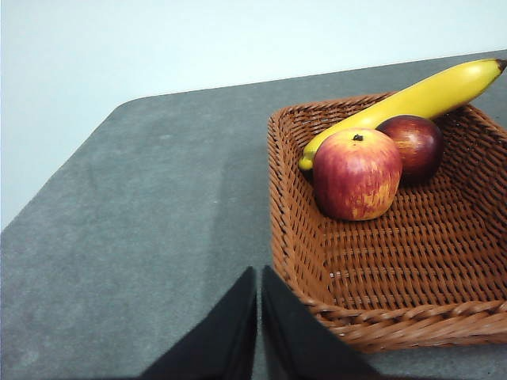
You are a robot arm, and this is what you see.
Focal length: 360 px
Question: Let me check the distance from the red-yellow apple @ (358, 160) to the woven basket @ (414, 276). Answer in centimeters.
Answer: 9.0 cm

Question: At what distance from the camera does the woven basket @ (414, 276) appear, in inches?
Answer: 9.8 in

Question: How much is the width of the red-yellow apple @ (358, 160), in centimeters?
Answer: 6.6 cm

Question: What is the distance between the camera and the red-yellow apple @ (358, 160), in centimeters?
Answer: 26.7 cm

